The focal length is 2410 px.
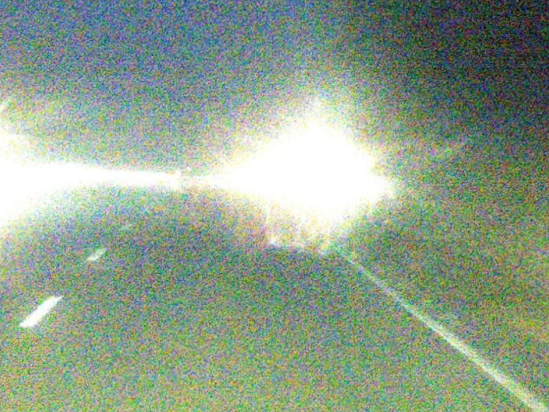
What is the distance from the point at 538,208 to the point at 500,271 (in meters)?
7.27

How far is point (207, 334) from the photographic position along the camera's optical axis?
1929 centimetres

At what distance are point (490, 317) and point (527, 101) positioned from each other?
98.0ft

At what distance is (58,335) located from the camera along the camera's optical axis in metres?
19.2

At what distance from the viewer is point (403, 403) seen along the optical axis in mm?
14400

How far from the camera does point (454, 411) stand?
1422 centimetres

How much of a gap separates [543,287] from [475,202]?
16.6m

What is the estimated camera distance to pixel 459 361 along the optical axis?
56.2 feet

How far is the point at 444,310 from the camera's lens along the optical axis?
76.3 ft

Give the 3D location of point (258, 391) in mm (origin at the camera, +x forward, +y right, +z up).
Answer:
(15438, -103, -1174)

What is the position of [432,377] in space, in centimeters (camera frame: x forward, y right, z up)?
(1591, 104, -112)

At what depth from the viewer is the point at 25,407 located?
14.0 metres

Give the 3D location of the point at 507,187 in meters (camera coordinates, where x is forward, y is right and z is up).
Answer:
(40.27, 3.89, 0.31)

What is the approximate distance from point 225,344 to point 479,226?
18.5 m

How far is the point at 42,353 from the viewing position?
57.9ft

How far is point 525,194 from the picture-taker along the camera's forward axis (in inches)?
1504

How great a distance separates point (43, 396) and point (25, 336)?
469cm

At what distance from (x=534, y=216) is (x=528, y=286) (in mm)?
10203
